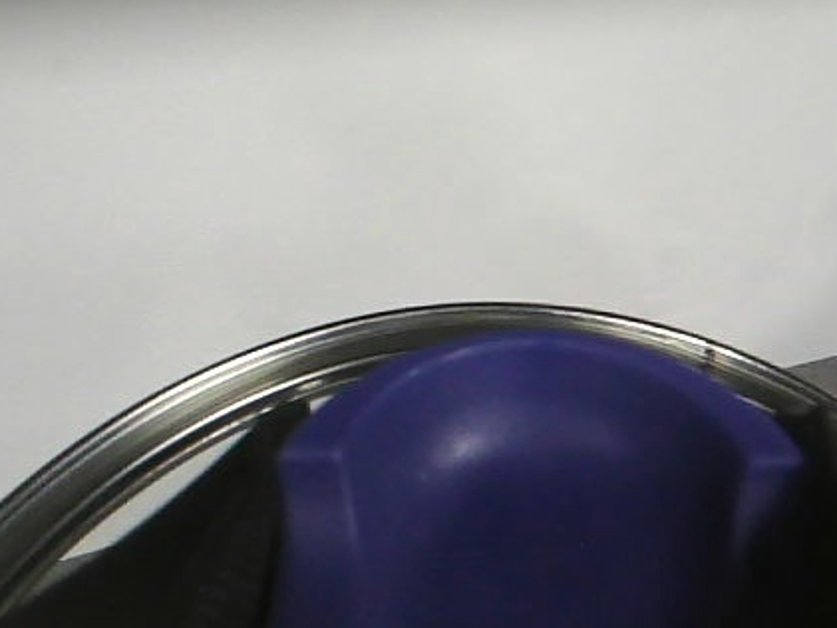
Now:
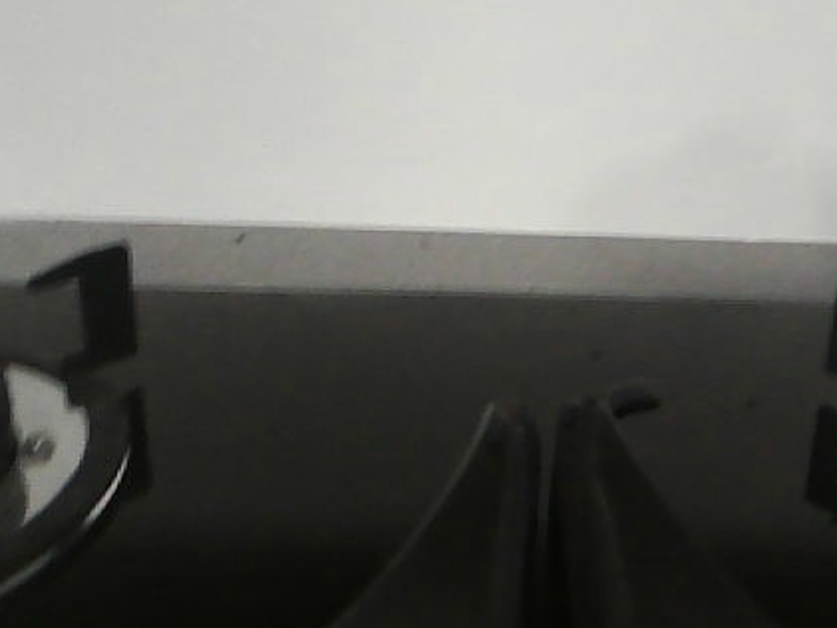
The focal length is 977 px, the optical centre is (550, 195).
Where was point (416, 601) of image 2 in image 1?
on the gripper
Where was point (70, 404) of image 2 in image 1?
out of view
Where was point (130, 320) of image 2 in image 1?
out of view
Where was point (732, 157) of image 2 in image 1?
hidden
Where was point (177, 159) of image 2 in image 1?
out of view
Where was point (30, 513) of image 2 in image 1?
out of view
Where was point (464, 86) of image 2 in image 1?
out of view
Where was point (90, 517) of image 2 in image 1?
out of view
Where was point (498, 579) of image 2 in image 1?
on the gripper
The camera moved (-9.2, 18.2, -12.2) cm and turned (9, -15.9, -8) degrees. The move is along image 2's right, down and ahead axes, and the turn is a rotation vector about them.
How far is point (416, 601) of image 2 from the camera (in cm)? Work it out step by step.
Same point in image 1: it moves with the camera, so can't triangulate
Estimated depth ≈ 7.2 cm
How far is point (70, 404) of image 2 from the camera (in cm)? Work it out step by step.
Same point in image 1: out of view, so can't triangulate
Estimated depth ≈ 36.9 cm
